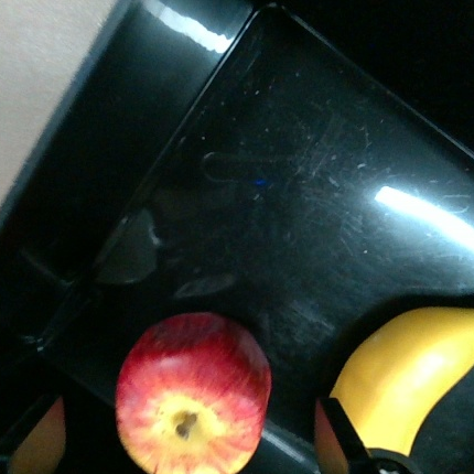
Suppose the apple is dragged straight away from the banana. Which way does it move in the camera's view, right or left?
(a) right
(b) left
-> (b) left
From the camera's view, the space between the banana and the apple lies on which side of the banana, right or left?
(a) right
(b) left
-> (b) left
